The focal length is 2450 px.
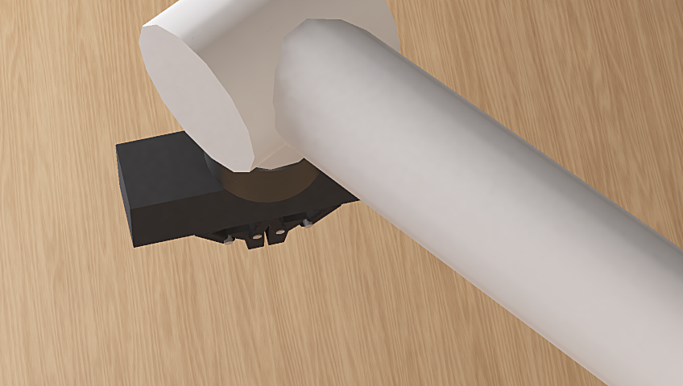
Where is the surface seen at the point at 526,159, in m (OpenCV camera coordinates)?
(0.074, -0.013, 0.981)

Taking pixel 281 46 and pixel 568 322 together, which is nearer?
pixel 568 322

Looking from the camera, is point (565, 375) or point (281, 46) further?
point (565, 375)

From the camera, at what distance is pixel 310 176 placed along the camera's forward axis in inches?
45.85

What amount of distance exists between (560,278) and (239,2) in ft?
0.646

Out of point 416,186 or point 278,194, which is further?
point 278,194

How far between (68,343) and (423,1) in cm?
37.9

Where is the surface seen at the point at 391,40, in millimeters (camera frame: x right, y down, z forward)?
(22, -67, 1069)

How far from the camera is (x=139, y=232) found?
3.939 feet

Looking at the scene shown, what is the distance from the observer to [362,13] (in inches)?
41.47

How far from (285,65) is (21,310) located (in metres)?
0.689

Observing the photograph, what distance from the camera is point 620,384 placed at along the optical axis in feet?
3.076

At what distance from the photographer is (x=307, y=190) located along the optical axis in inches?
47.31

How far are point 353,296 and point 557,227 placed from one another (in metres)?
0.741

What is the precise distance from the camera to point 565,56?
1.792m

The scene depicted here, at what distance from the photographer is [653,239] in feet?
3.115

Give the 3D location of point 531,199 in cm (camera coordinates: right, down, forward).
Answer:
(7.5, 0.3, 96.4)

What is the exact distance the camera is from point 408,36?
180.0cm

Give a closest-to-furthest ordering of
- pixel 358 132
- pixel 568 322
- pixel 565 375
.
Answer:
pixel 568 322 → pixel 358 132 → pixel 565 375

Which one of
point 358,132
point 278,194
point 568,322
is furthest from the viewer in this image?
point 278,194

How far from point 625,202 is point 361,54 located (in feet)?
2.401

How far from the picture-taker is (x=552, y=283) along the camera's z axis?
0.948 metres

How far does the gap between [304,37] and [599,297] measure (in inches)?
7.32
